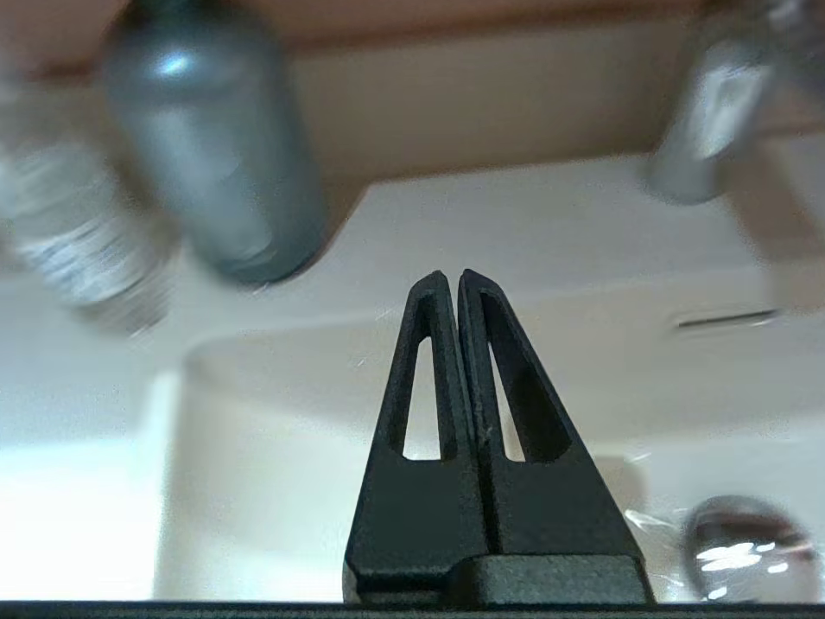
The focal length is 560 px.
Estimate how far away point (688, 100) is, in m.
0.289
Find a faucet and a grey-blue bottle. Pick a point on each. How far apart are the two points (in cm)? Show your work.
Faucet: pixel (761, 36), depth: about 23.7 cm
Grey-blue bottle: pixel (197, 84), depth: about 23.0 cm
Difference across the image: about 24.3 cm
Depth difference = 23.7 - 23.0 = 0.7 cm
Straight-line distance = sqrt(difference across the image^2 + depth difference^2) = sqrt(24.3^2 + 0.7^2) = 24.3 cm
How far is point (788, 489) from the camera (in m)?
0.351
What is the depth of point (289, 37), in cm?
31.0
